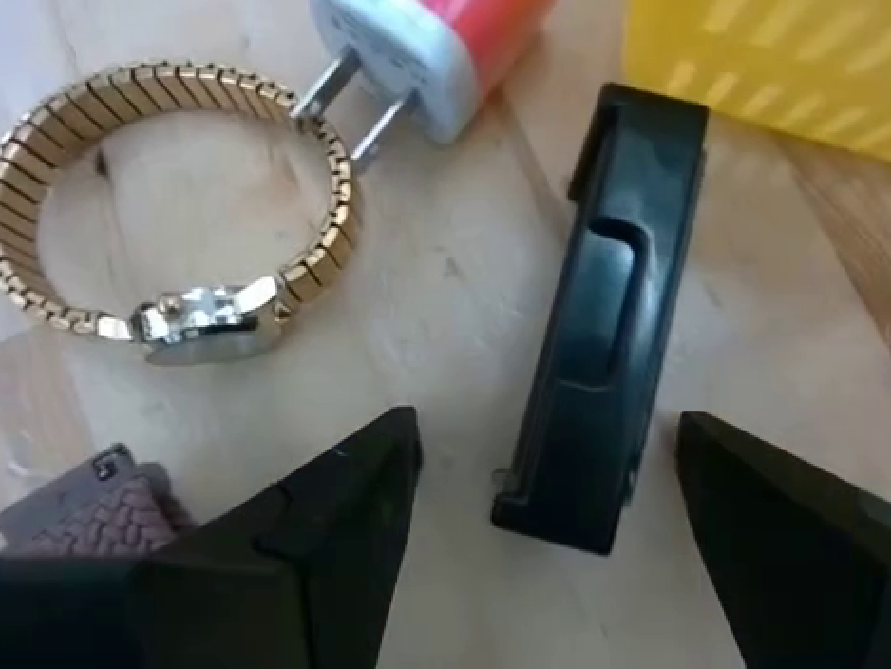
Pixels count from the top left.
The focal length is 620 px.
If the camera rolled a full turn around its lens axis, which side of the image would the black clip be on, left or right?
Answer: right
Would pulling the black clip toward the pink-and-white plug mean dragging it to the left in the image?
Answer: yes
